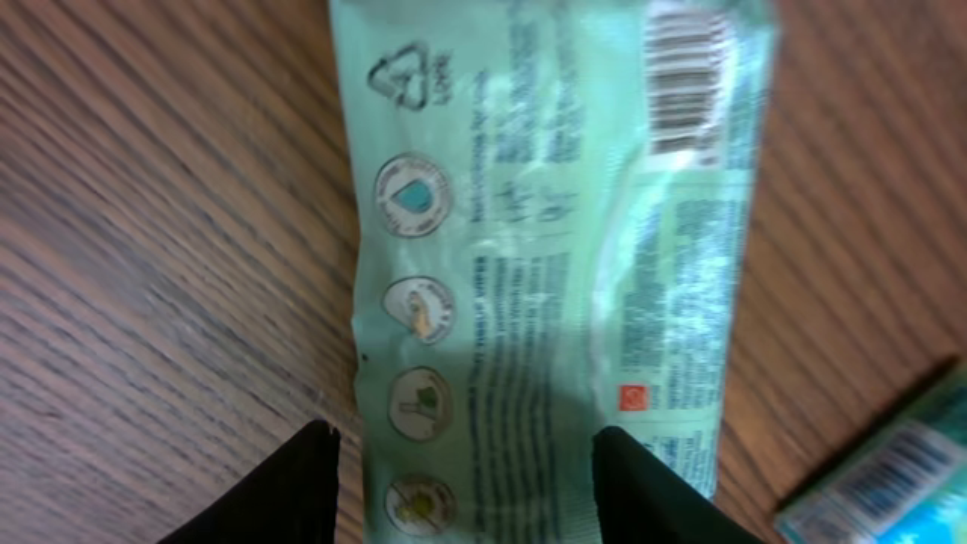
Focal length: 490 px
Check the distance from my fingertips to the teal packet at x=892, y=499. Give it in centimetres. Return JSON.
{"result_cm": 11.7}

